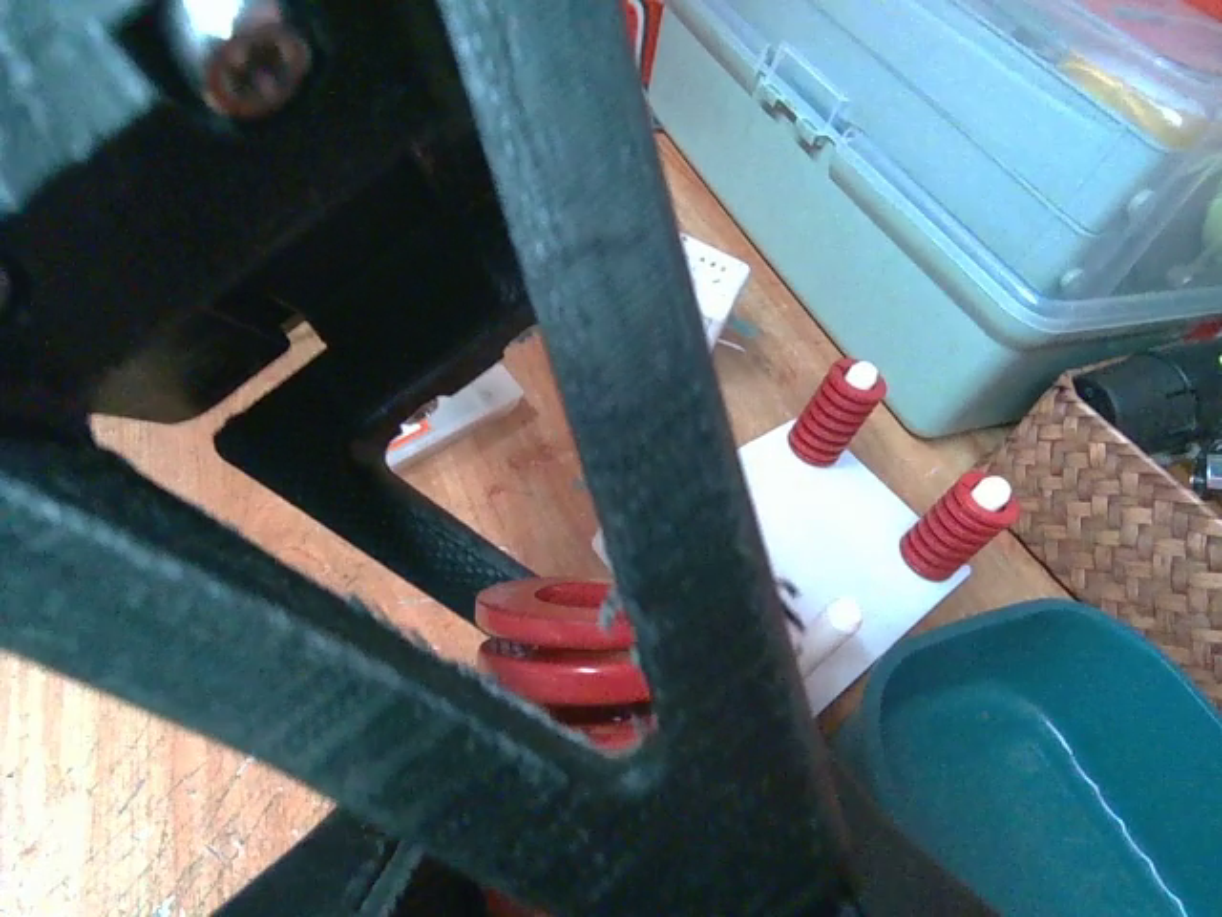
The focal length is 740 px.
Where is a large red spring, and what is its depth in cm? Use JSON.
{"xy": [850, 390], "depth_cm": 35.9}
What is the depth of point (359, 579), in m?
0.30
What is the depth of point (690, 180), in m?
0.59
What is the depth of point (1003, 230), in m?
0.38
